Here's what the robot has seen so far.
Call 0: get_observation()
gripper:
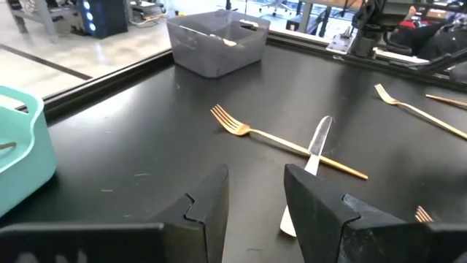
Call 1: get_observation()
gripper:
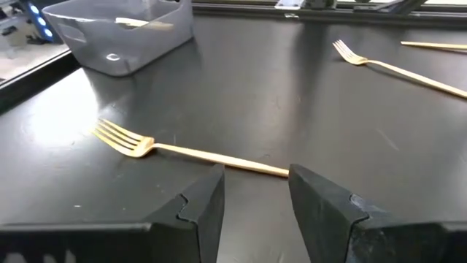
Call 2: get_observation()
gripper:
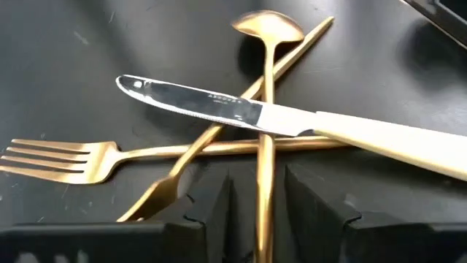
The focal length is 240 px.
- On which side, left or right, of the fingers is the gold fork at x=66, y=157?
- Left.
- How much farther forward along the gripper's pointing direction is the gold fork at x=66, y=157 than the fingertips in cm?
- 0.8 cm.
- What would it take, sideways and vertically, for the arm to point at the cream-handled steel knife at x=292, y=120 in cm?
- Right: 1.3 cm / up: 2.8 cm.
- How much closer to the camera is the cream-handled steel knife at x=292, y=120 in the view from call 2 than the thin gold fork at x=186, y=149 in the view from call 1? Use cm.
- 13.2 cm.
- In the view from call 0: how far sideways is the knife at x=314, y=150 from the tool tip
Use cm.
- Right: 9.2 cm.
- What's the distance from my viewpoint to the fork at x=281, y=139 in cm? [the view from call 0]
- 32.2 cm.
